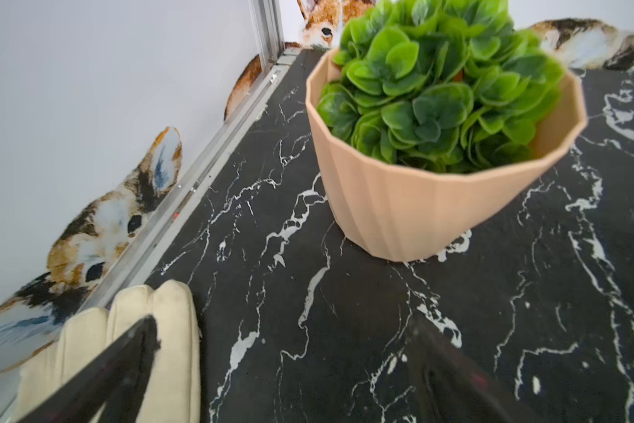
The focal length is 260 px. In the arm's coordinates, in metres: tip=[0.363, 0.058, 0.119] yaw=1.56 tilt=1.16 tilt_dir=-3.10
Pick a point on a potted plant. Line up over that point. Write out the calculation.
Potted plant: pixel (448, 112)
Where the gripper would land: (304, 371)
Error right in the image ≈ 0.088 m
Error up in the image ≈ 0.089 m
Image right, in the arm's axes = (cos(yaw), sin(yaw)) = (cos(1.56), sin(1.56)) = (0.011, 1.000)
Image up, in the arm's axes = (-sin(yaw), cos(yaw)) = (-1.000, 0.011)
Move = error right × image right + error up × image up = 0.088 × (0.011, 1.000) + 0.089 × (-1.000, 0.011) = (-0.088, 0.089) m
Target = tip + move = (0.363, 0.058) + (-0.088, 0.089) = (0.275, 0.147) m
Length of the move = √((-0.088)² + 0.089²) = 0.125 m
Lined up before the move (within 0.02 m)? 0.125 ≥ 0.02, so no
